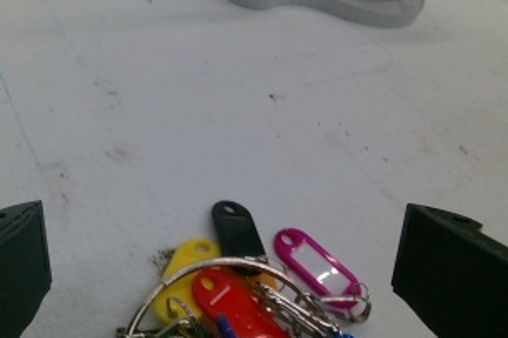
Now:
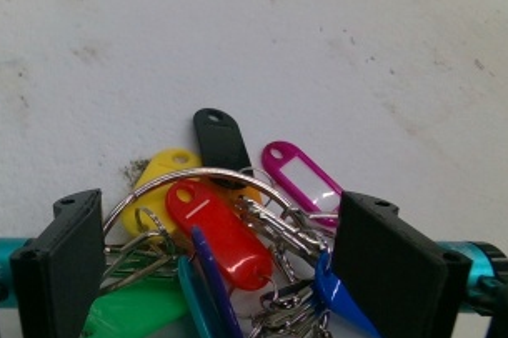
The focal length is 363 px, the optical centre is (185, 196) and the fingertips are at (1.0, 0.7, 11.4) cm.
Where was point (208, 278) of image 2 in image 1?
out of view
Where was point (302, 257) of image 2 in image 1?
out of view
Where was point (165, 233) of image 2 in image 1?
[194, 320]
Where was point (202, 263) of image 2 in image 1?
out of view
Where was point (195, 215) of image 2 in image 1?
[219, 301]
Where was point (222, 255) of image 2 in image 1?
out of view
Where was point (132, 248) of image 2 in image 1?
[166, 335]
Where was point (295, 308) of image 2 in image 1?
out of view
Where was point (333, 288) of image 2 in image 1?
out of view
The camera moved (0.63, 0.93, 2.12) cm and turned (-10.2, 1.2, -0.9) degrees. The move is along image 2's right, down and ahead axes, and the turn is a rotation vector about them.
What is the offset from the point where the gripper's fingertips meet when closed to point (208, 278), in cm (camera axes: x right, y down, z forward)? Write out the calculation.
Match in image 1: out of view, so can't triangulate
Estimated depth ≈ 11.7 cm
Right of the camera = (x − centre x) × depth ÷ focal length = (208 − 185) × 11.7 ÷ 363 = 0.7 cm
Down from the camera = (y − centre y) × depth ÷ focal length = (278 − 196) × 11.7 ÷ 363 = 2.6 cm
Offset = (right, down, depth) − fingertips = (0.7, 2.6, 11.7) − (1.0, 0.7, 11.4) = (-0.3, 1.9, 0.3) cm
Is that point where the fingertips would close? no
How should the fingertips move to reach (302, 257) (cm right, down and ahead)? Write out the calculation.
Match in image 1: out of view, so can't triangulate
Estimated depth ≈ 13.5 cm
Right of the camera = (x − centre x) × depth ÷ focal length = (302 − 185) × 13.5 ÷ 363 = 4.4 cm
Down from the camera = (y − centre y) × depth ÷ focal length = (257 − 196) × 13.5 ÷ 363 = 2.3 cm
Offset = (right, down, depth) − fingertips = (4.4, 2.3, 13.5) − (1.0, 0.7, 11.4) = (3.4, 1.6, 2.1) cm
Is that point where the fingertips would close? no
